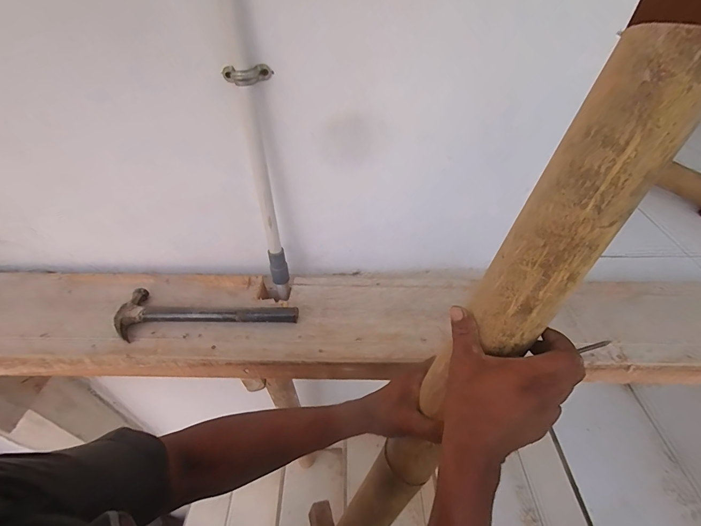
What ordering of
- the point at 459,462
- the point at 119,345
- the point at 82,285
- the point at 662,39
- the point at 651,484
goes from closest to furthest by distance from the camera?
1. the point at 662,39
2. the point at 459,462
3. the point at 119,345
4. the point at 82,285
5. the point at 651,484

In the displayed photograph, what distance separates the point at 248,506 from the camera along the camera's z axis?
4.017 ft

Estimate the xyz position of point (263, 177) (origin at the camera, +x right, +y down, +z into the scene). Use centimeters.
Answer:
(-15.8, -15.4, 60.1)

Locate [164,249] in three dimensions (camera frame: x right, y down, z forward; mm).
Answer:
(-398, -30, 712)

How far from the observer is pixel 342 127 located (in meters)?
0.575

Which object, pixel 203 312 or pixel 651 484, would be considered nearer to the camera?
pixel 203 312

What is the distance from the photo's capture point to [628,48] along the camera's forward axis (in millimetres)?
226

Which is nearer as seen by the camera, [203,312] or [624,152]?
[624,152]

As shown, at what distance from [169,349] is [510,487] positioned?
962 mm

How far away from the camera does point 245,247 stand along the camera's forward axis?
0.704 meters

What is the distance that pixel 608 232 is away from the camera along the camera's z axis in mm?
255

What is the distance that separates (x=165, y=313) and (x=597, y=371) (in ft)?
2.400

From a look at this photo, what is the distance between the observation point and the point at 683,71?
20.5cm

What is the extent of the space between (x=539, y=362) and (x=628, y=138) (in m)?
0.183

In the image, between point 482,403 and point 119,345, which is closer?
point 482,403

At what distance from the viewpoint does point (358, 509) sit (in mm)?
527

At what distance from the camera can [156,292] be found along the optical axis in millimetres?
629

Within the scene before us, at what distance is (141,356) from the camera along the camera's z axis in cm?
54.1

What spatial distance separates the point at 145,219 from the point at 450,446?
68.4 centimetres

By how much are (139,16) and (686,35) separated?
0.711m

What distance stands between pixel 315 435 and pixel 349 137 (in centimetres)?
47.3

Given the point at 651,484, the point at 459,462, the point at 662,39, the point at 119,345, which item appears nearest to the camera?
the point at 662,39

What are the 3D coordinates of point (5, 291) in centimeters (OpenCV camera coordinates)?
(-63.7, 5.3, 61.3)
